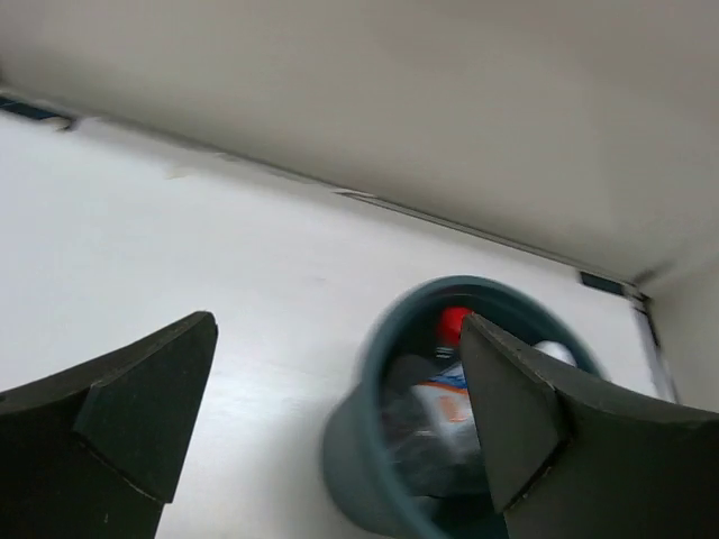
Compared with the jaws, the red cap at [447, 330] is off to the right.
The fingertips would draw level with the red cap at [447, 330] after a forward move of 5.0 in.
